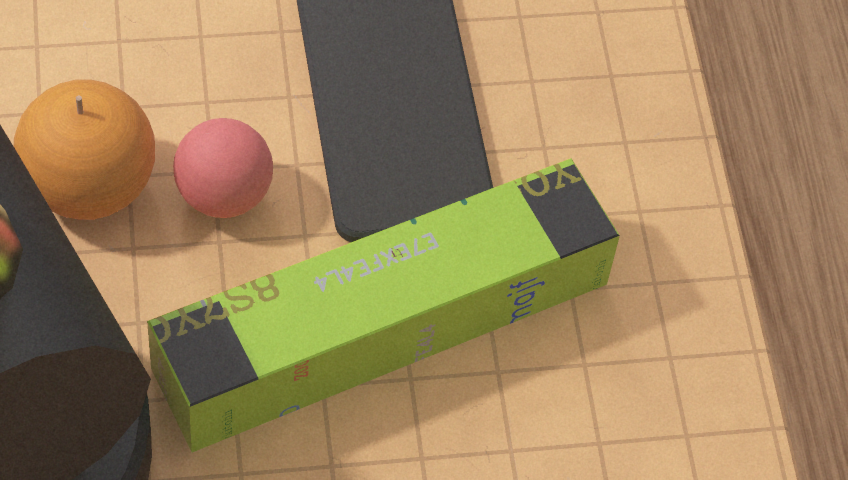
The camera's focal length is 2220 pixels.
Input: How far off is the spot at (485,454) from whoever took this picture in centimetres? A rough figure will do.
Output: roughly 91 centimetres
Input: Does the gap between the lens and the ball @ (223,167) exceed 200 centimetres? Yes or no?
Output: no
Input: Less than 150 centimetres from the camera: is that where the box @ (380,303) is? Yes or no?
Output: yes
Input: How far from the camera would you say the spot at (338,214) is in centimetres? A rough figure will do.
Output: roughly 96 centimetres
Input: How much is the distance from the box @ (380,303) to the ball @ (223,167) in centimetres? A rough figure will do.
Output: roughly 9 centimetres
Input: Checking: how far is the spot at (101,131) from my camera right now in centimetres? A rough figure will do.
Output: roughly 92 centimetres
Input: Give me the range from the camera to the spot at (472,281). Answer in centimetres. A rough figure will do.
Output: roughly 91 centimetres
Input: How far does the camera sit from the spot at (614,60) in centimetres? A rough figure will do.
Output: roughly 102 centimetres
